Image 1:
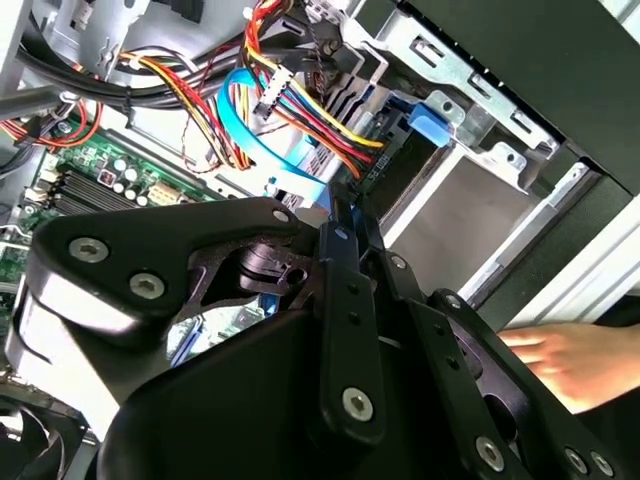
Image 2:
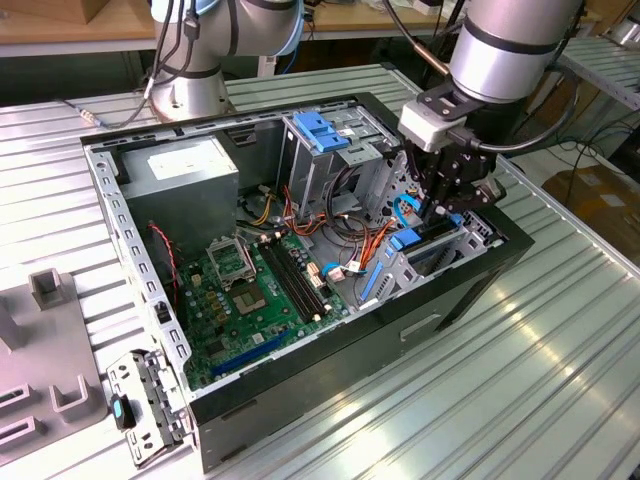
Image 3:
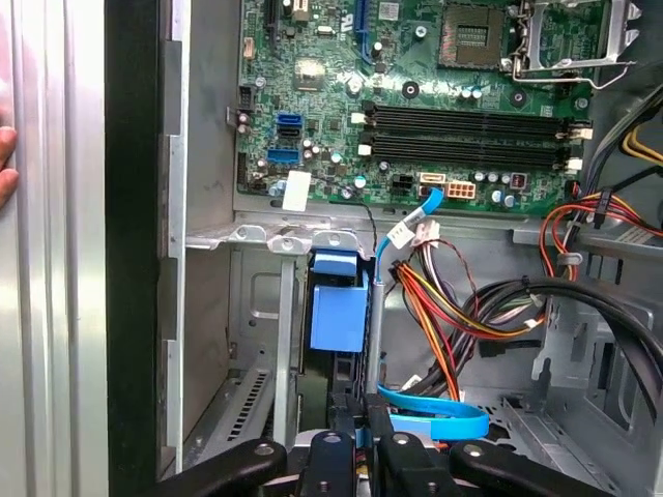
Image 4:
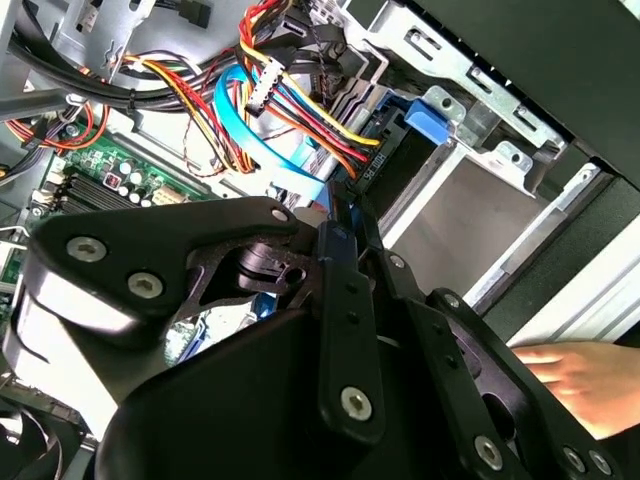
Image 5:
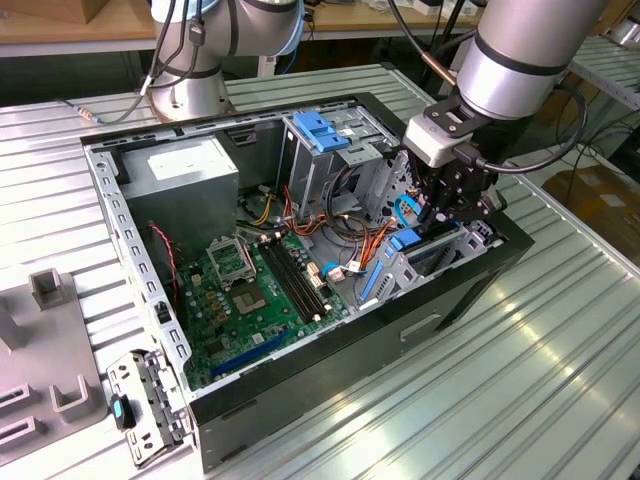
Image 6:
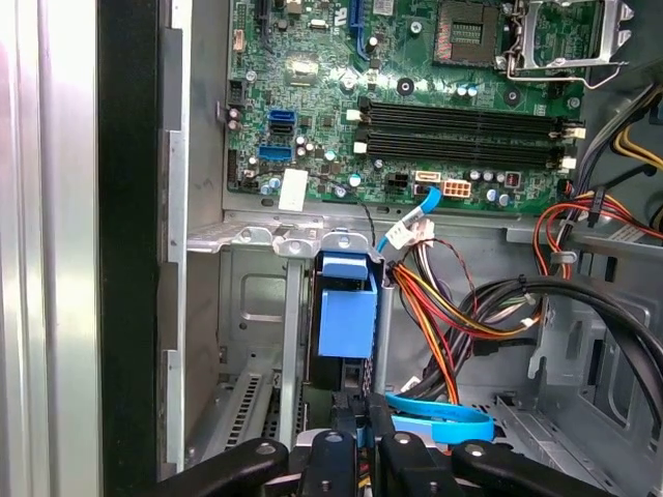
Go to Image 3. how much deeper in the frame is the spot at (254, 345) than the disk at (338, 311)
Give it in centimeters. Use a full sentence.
How much farther the spot at (254, 345) is than the disk at (338, 311) from the camera: 16.4 centimetres.
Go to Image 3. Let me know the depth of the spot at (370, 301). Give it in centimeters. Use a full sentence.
From where the picture was taken, the spot at (370, 301) is about 17.2 centimetres away.
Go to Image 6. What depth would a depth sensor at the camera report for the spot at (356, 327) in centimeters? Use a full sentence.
The depth at the spot at (356, 327) is 15.5 centimetres.
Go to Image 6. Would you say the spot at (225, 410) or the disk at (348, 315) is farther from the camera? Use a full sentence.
From the camera's viewpoint, the farther of the spot at (225, 410) and the disk at (348, 315) is the spot at (225, 410).
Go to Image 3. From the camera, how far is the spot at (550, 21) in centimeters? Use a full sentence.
The depth at the spot at (550, 21) is 27.3 centimetres.
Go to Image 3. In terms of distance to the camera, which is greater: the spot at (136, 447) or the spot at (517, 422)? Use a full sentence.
Of the spot at (136, 447) and the spot at (517, 422), the camera is farther from the spot at (517, 422).
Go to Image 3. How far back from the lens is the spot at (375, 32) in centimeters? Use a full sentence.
The spot at (375, 32) lies at roughly 27.8 centimetres from the camera.
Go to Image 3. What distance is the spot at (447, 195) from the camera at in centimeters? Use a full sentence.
The estimated depth of the spot at (447, 195) from the camera is 28.1 centimetres.
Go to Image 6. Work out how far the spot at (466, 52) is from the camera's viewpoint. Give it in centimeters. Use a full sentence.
The estimated depth of the spot at (466, 52) from the camera is 27.4 centimetres.
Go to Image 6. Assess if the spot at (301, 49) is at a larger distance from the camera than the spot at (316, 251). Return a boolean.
true
